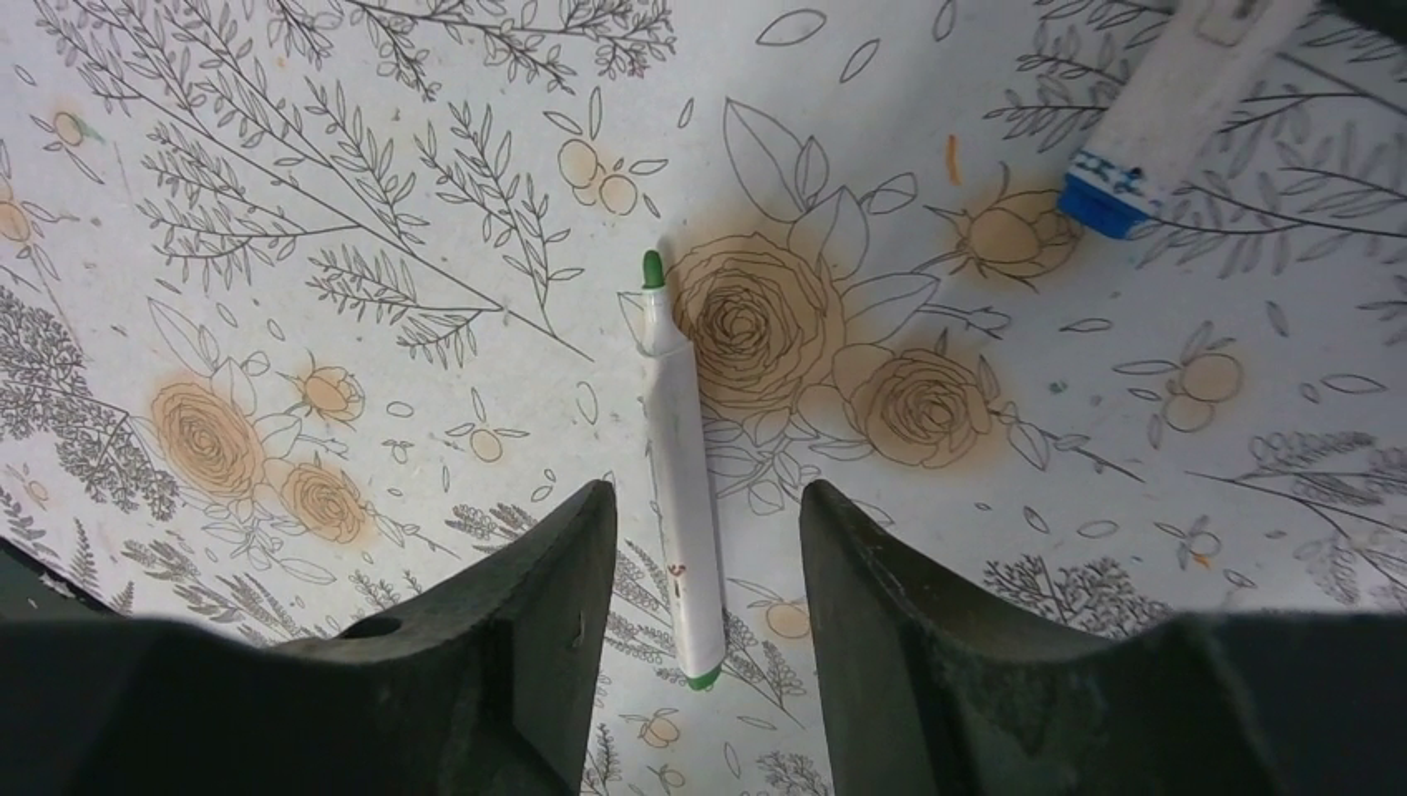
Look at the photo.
Operator: how wide would u say the white pen near (671, 377) is
Tell me briefly.
Robot: I'd put it at 0.5 inches.
